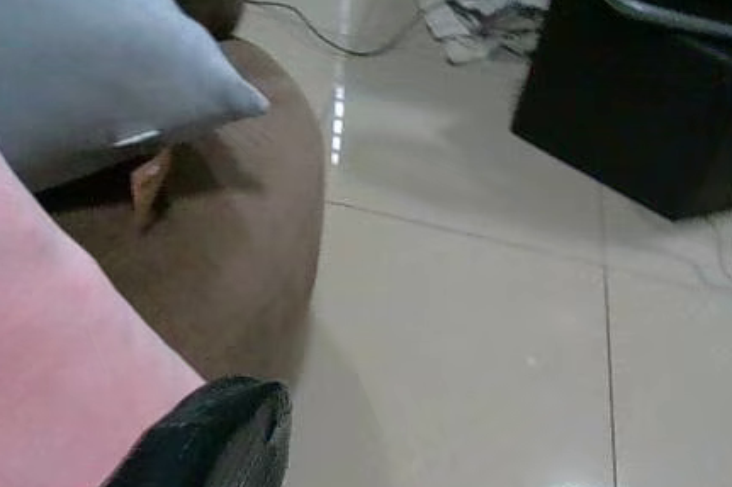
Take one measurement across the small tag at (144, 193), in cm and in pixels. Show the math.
Physical size ≈ 5.6 cm
Opposite edges: (136, 225), (154, 156)
Size in the image = sqrt((154 - 136)^2 + (225 - 156)^2) = 71 px
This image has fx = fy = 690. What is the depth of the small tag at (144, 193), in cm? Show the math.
Depth = focal length * physical size / size in the image = 690 * 5.6 / 71 = 54.4 cm
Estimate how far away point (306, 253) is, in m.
0.71
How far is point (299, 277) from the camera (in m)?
0.70
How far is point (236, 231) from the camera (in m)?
0.59
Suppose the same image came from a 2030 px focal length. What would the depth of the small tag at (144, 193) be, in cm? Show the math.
Depth = focal length * physical size / size in the image = 2030 * 5.6 / 71 = 160.1 cm
